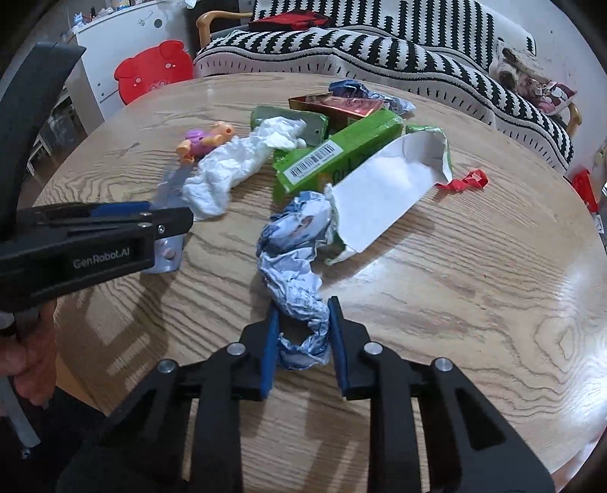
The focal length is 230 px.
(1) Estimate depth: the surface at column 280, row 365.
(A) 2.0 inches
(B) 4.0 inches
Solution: B
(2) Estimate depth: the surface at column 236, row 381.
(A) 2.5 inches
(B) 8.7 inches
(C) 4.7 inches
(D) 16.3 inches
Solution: A
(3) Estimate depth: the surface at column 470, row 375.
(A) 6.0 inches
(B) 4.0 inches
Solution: B
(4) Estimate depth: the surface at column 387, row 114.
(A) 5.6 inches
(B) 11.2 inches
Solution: A
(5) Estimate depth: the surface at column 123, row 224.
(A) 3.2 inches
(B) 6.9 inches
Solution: A
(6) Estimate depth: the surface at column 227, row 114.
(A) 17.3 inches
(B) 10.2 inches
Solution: B
